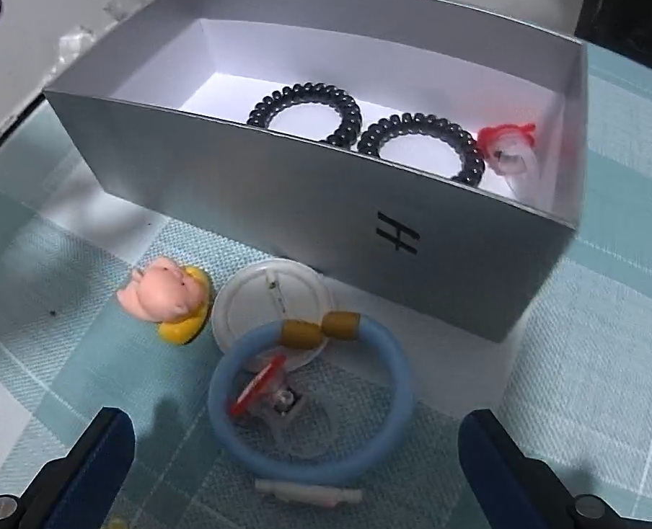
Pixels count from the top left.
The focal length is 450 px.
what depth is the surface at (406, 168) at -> 3.8 inches
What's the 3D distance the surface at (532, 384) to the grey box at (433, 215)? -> 2.7 inches
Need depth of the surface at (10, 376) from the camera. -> 5.6 inches
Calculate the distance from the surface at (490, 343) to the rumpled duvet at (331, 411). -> Not found
